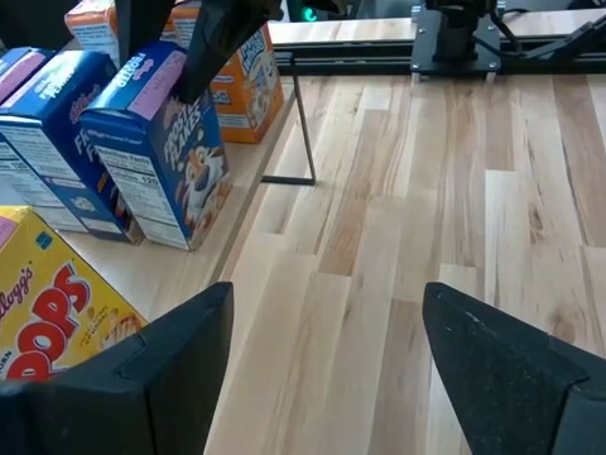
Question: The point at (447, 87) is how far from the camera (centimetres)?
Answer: 61.3 cm

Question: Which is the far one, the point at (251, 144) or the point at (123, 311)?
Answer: the point at (251, 144)

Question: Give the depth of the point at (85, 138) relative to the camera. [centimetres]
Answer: 25.3 cm

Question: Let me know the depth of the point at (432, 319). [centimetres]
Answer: 10.2 cm

